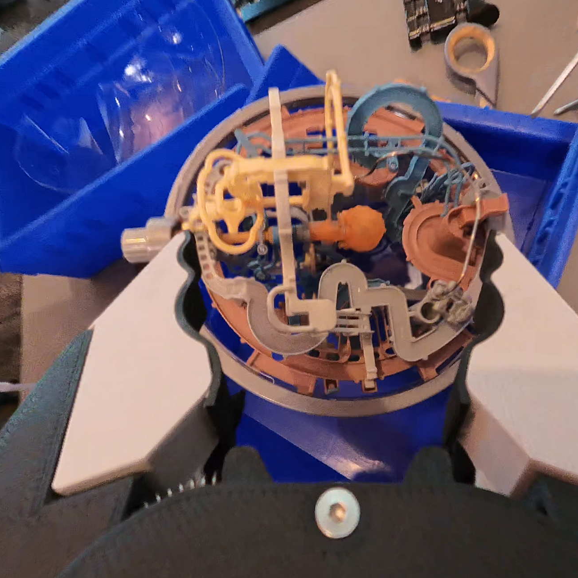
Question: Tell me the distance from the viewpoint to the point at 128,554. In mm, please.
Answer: 52 mm or so.

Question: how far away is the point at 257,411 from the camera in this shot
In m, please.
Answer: I'd estimate 0.310 m.

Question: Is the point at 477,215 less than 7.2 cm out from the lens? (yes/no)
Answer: no

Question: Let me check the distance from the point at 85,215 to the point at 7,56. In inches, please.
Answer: My estimate is 8.2 in.

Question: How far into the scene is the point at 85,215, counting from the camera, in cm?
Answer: About 32.6 cm from the camera.

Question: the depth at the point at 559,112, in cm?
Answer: Its depth is about 24.3 cm.

